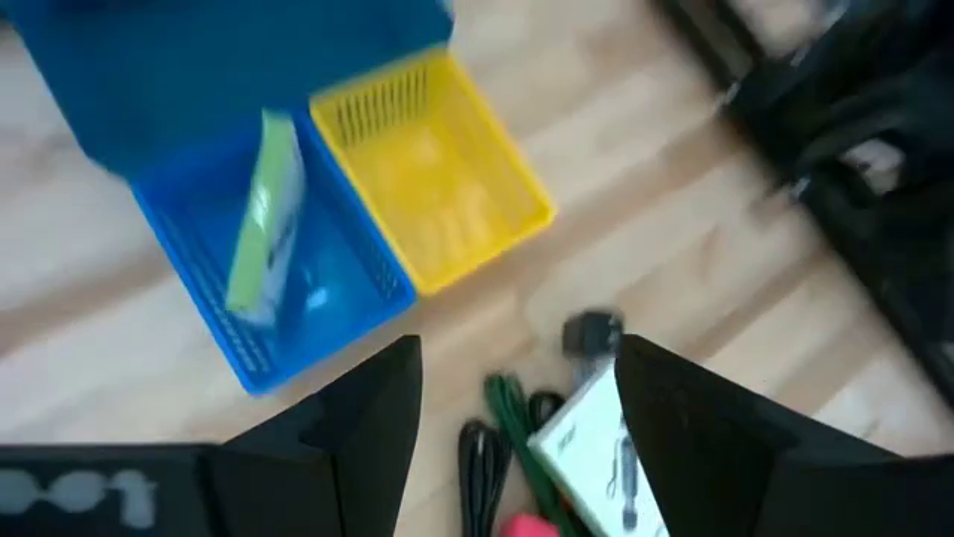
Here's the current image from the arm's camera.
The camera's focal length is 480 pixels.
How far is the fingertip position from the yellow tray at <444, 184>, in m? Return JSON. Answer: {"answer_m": 0.303}
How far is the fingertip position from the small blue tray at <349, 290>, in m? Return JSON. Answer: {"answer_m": 0.270}
